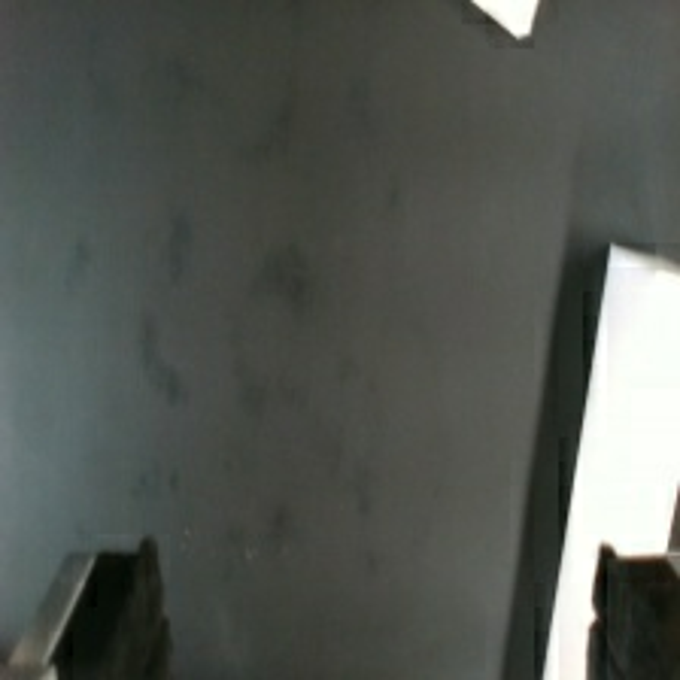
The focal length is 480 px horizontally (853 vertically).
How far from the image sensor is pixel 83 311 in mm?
189

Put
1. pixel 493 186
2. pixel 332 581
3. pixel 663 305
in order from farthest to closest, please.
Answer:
pixel 332 581
pixel 493 186
pixel 663 305

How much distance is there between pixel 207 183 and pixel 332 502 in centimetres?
8.8

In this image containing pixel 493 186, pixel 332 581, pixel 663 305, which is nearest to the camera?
pixel 663 305

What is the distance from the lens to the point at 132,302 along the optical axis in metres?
0.189

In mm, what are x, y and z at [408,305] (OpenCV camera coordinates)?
(25, -7, 190)

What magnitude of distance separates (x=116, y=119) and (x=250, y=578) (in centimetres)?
11.6

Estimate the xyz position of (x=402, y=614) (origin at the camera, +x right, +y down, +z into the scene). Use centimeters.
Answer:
(2.5, 6.9, 21.0)

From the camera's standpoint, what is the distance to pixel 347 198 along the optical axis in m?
0.184

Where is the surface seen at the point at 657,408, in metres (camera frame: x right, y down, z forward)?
(0.107, 0.014, 0.165)

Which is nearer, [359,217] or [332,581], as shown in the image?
[359,217]

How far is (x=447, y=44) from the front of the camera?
0.177 meters

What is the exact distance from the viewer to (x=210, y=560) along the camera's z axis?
0.205 meters

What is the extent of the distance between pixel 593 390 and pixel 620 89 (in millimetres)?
65

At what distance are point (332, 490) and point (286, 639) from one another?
0.045 meters

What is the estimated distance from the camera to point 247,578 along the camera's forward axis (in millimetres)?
207

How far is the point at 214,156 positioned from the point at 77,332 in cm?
6.8

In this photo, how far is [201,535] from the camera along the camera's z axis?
20.4 cm

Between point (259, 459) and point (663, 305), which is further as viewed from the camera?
point (259, 459)

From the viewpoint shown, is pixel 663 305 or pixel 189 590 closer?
pixel 663 305

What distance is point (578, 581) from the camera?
19.0 centimetres

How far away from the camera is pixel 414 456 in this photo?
0.199 meters

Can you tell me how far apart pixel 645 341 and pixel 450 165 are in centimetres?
7.5
